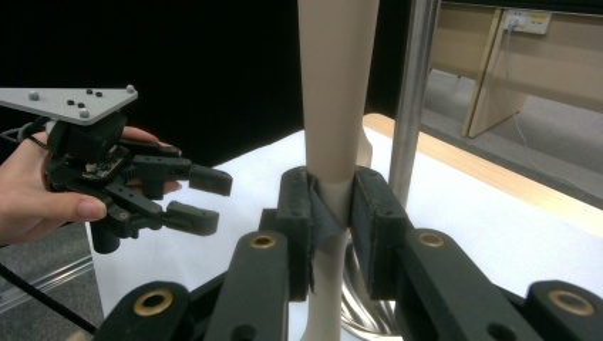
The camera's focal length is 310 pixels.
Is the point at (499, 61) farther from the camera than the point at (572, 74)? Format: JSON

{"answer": true}

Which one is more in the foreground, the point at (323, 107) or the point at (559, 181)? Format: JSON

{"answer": "point at (323, 107)"}

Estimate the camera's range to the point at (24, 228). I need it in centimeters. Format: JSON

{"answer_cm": 23.7}

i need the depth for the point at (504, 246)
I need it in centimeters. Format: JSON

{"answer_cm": 35.8}

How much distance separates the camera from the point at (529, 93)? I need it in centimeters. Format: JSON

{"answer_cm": 128.5}

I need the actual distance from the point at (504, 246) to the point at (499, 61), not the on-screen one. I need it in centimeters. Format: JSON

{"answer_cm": 129.5}

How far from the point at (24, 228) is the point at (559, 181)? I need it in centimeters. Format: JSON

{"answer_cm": 163.5}

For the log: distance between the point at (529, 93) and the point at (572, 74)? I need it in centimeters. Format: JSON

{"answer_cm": 15.4}

